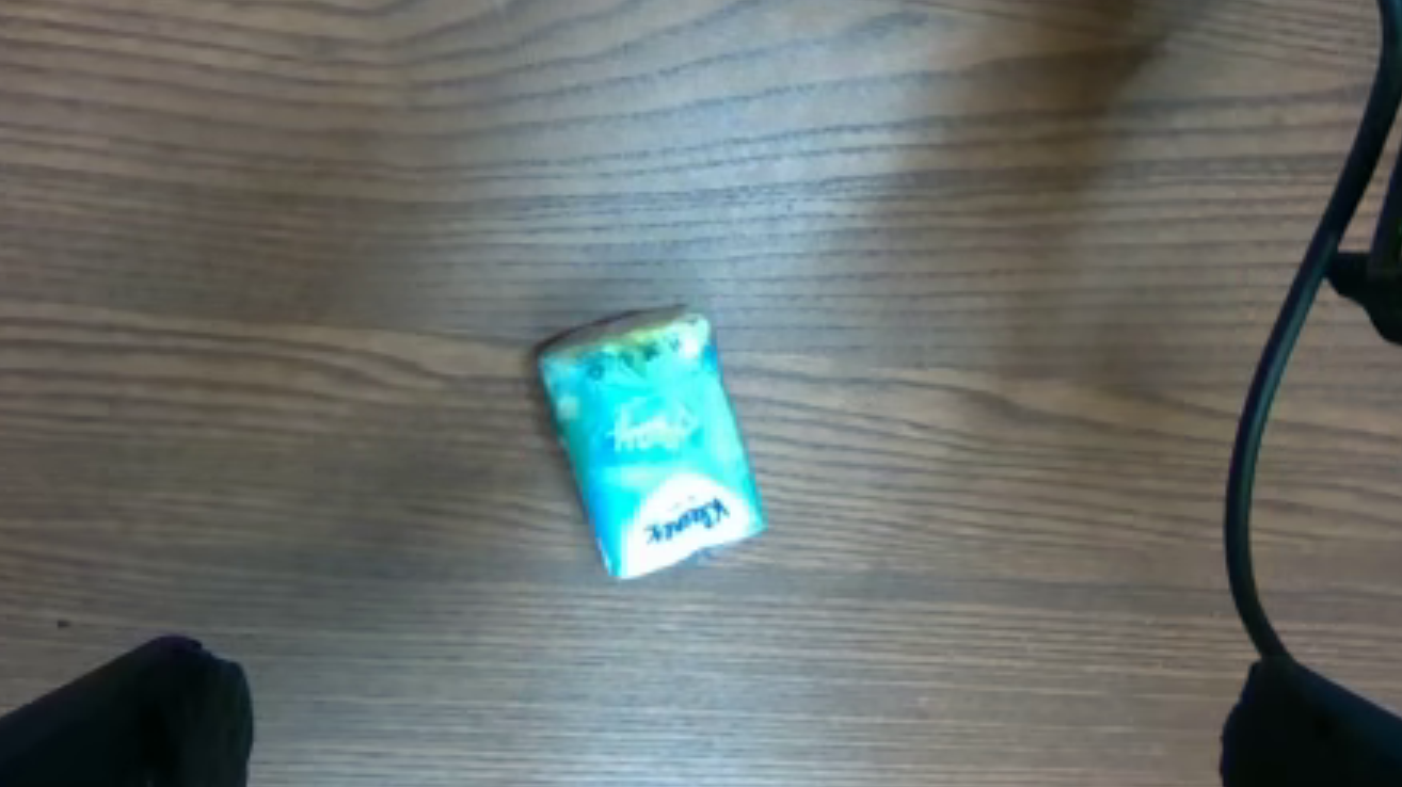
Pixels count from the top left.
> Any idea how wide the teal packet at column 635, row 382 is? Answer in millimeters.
51 millimeters
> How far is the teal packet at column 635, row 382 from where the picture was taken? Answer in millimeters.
310 millimeters
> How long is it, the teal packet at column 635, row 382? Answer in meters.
0.077 meters
